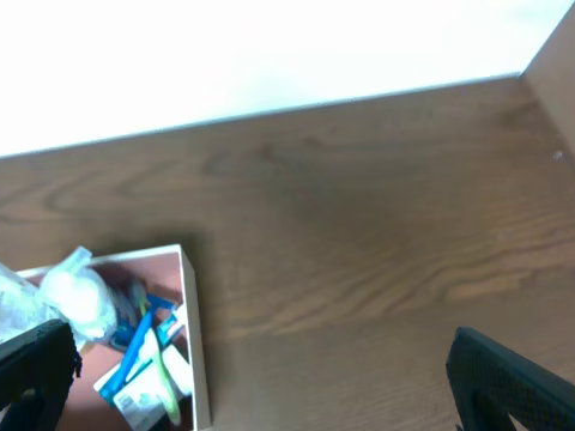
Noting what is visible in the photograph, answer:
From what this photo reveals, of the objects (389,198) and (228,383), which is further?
(389,198)

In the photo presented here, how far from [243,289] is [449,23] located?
0.463 meters

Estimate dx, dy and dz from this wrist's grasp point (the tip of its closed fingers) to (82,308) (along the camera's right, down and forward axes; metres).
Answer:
(-0.186, 0.053, 0.256)

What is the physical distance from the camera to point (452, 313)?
0.501 meters

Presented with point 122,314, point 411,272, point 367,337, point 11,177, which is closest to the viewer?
point 122,314

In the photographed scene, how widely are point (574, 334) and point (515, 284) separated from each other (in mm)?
81

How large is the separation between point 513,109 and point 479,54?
10.6 cm

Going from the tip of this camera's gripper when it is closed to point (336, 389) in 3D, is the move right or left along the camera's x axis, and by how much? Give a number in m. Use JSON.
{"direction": "right", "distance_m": 0.063}

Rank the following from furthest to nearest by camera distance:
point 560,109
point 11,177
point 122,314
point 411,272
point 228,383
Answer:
point 560,109
point 11,177
point 411,272
point 228,383
point 122,314

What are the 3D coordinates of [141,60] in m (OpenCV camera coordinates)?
(-0.188, -0.200, 0.484)

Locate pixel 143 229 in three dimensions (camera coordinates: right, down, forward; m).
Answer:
(-0.206, 0.020, 0.539)

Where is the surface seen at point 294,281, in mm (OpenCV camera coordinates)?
(7, 87, 512)

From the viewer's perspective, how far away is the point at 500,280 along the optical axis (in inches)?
20.54

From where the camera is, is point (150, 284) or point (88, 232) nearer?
point (150, 284)

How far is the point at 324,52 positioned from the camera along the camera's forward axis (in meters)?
0.547

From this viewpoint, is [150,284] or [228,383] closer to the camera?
[228,383]

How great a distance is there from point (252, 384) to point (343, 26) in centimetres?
46.6

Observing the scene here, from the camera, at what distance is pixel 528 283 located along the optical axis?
521mm

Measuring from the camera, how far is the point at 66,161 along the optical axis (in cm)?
58.8

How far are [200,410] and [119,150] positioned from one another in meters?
0.412

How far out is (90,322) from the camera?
14.26 inches

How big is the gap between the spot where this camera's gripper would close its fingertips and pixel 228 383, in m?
0.399

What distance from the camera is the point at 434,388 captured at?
460 mm

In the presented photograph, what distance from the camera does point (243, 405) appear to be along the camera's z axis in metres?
0.443

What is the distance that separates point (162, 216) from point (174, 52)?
223mm

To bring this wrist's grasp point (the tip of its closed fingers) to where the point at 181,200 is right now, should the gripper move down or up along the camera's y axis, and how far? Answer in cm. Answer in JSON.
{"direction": "up", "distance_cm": 5.6}

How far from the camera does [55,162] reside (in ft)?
1.923
